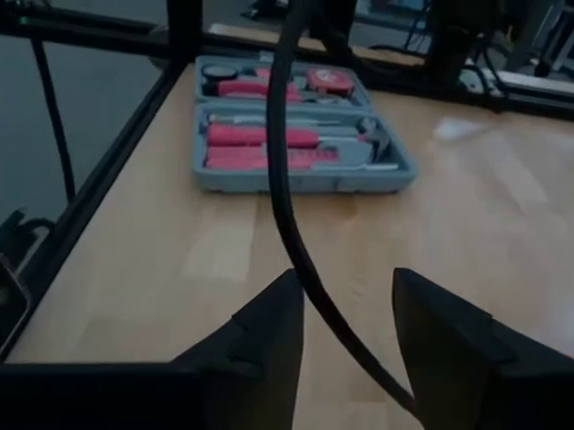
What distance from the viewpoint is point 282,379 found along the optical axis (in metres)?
0.071

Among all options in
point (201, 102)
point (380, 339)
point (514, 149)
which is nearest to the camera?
point (380, 339)

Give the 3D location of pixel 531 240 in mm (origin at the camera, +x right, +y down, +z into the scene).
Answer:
(222, 23, 335)

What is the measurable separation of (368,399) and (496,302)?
5.22 inches

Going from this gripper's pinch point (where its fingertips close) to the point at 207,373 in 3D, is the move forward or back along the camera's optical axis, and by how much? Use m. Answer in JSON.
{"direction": "back", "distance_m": 0.072}

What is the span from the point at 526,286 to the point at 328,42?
1.276ft

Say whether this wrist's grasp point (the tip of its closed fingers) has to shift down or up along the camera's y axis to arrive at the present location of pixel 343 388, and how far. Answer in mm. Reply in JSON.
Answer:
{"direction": "down", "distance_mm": 79}

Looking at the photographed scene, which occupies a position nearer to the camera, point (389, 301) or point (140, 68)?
point (389, 301)

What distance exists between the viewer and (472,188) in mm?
388

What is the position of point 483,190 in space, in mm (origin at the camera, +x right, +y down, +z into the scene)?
(203, -25, 387)

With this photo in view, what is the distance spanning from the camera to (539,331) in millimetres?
260

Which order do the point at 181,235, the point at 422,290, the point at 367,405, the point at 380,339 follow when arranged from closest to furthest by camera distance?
the point at 422,290 < the point at 367,405 < the point at 380,339 < the point at 181,235

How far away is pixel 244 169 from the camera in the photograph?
327mm

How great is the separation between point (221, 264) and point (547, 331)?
0.235 metres

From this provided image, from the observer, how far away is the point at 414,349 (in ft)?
0.283

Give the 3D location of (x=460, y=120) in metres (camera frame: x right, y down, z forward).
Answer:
(0.237, -0.130, 0.512)

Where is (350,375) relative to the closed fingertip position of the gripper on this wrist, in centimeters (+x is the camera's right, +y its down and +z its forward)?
(1.9, 7.4, 11.4)

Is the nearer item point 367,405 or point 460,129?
point 367,405

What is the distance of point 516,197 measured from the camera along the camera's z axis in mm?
385

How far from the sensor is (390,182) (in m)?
0.348

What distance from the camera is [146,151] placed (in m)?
0.365

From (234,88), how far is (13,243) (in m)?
0.289

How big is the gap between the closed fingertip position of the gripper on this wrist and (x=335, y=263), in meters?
0.181

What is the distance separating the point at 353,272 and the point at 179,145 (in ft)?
0.689

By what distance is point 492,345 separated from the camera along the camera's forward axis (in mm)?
61

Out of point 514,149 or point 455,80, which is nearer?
point 514,149

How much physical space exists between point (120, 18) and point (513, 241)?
58.4 cm
